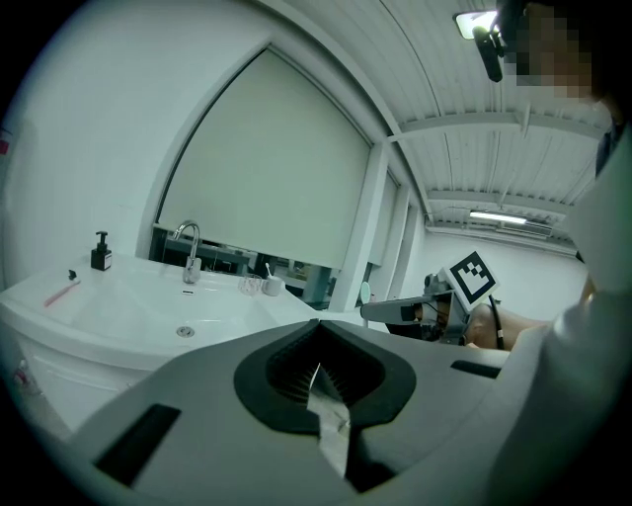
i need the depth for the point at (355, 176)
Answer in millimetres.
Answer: approx. 1510mm
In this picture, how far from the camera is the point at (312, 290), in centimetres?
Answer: approx. 186.7cm
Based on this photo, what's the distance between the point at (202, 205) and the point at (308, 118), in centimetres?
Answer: approx. 107.3cm
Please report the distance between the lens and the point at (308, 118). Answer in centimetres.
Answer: approx. 99.8cm
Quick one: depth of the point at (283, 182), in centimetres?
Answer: approx. 99.3cm
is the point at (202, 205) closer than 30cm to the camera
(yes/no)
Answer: no
